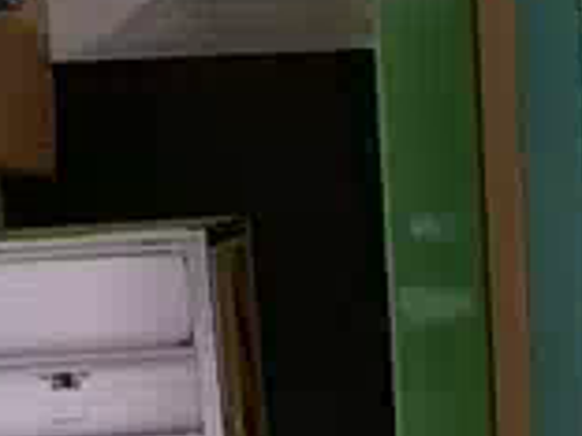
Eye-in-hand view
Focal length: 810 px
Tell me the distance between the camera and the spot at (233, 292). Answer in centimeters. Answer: 98.1
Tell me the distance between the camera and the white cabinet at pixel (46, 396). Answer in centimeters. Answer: 89.9
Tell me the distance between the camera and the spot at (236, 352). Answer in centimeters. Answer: 97.4
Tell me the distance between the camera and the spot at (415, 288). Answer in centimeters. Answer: 48.2
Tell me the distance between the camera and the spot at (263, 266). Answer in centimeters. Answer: 128.5
